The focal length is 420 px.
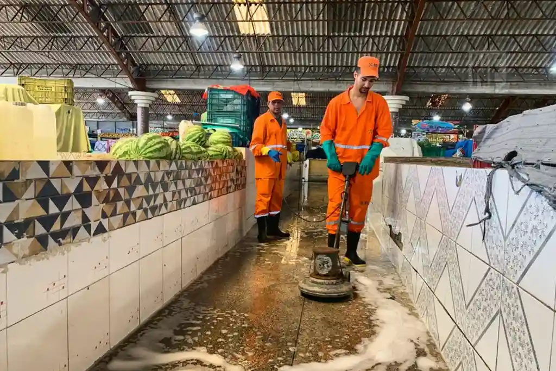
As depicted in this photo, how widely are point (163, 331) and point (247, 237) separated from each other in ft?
8.88

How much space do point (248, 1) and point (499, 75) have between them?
345 inches

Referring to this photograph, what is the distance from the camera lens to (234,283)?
3080mm

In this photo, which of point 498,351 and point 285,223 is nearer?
point 498,351

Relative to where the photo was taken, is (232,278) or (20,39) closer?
(232,278)

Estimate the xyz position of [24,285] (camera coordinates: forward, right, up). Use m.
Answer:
(1.40, -0.84, -0.33)

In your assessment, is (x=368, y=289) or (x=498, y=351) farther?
(x=368, y=289)

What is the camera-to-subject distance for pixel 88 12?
11.6 metres

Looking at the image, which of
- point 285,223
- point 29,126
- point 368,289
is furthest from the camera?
point 285,223

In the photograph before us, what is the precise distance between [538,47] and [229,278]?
1356 cm

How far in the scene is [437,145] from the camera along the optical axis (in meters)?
10.1

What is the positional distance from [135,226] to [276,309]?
0.98 metres

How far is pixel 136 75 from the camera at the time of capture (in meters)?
15.0

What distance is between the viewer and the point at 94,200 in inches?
70.9

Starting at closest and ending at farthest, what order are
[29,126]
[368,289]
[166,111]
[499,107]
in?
1. [29,126]
2. [368,289]
3. [499,107]
4. [166,111]

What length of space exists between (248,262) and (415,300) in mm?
1535

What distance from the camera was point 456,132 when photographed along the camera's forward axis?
11.3 meters

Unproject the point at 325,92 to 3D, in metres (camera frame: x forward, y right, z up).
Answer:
(14.94, 1.68, 3.29)

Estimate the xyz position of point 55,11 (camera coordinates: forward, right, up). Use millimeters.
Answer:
(12609, -6634, 5171)

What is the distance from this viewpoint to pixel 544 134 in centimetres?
113

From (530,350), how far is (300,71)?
47.4 feet

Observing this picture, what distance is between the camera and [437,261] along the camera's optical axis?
2221 mm

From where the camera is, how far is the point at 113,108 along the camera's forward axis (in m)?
24.4
